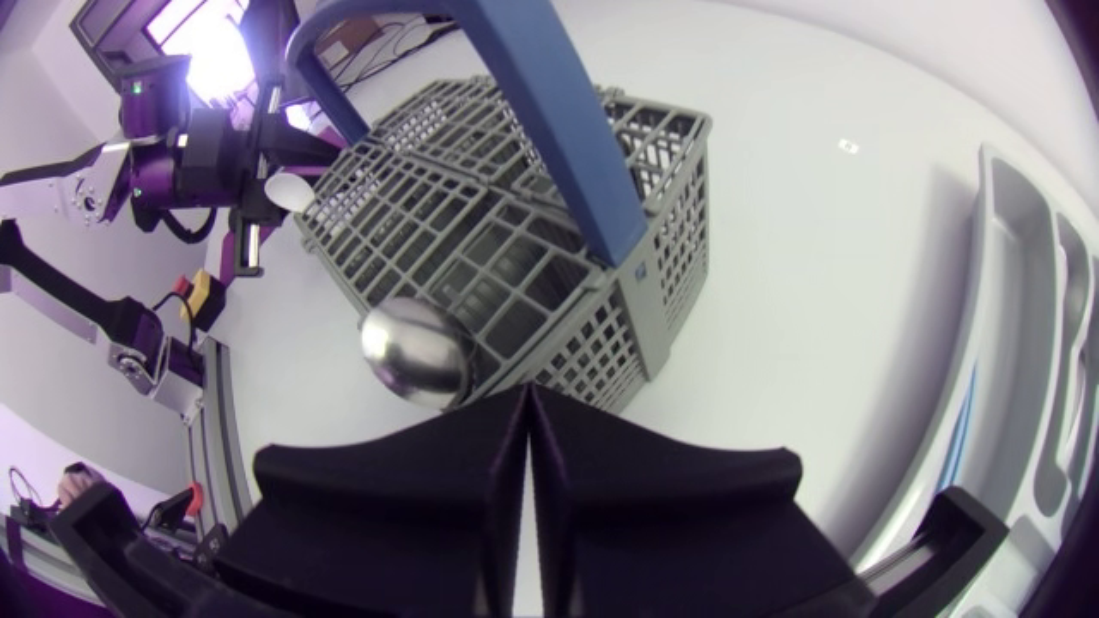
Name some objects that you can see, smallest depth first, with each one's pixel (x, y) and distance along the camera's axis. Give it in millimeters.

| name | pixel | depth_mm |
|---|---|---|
| metal spoon | [414, 347] | 97 |
| white spoon | [287, 191] | 213 |

